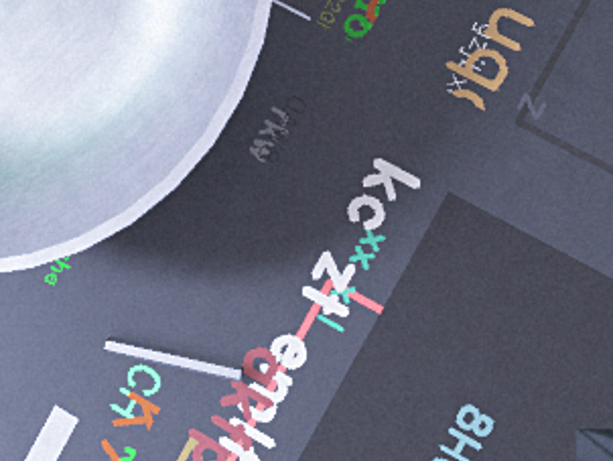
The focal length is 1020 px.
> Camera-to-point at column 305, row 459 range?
10.2 inches
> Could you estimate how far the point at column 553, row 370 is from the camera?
10.1 inches
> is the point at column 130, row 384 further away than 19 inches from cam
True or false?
False
